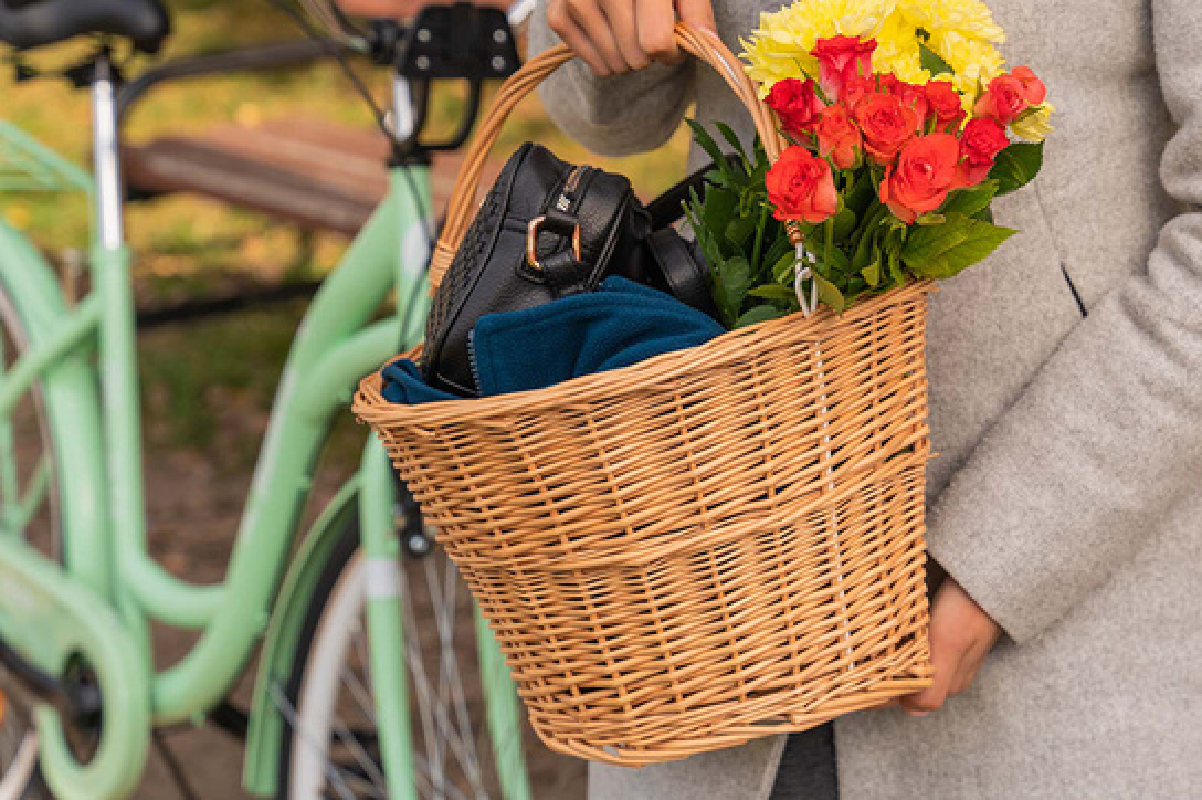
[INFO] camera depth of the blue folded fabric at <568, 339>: 1.34 m.
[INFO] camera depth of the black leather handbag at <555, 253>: 1.39 m.
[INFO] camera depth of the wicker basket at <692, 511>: 1.33 m.
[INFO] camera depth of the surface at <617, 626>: 1.36 m.
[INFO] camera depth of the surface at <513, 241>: 1.39 m.
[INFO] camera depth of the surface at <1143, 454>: 1.40 m.
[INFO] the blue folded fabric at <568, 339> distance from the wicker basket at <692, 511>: 0.12 m.
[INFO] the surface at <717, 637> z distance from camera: 1.36 m.
